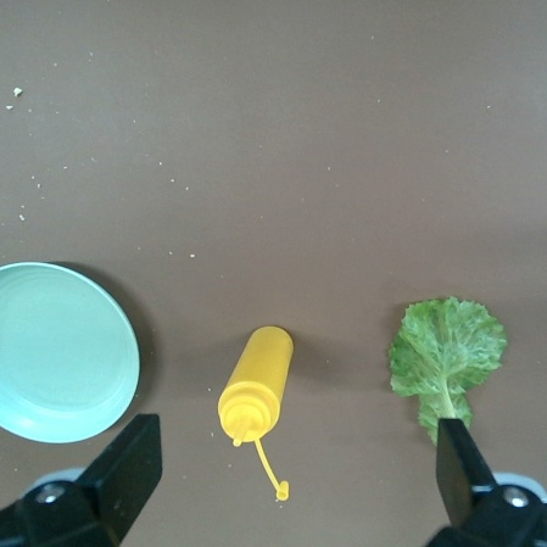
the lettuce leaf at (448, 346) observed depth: 0.466 m
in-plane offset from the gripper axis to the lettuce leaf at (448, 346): 0.127 m to the right and 0.064 m down
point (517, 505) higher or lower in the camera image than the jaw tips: lower
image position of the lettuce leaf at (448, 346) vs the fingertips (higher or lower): higher
